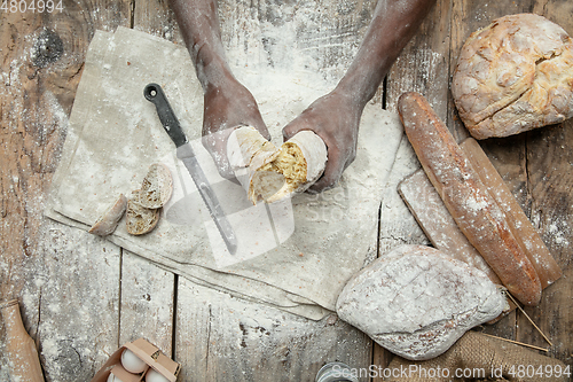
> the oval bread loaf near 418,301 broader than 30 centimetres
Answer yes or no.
no
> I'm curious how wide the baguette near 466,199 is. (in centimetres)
6 centimetres
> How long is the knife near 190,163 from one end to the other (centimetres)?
31 centimetres
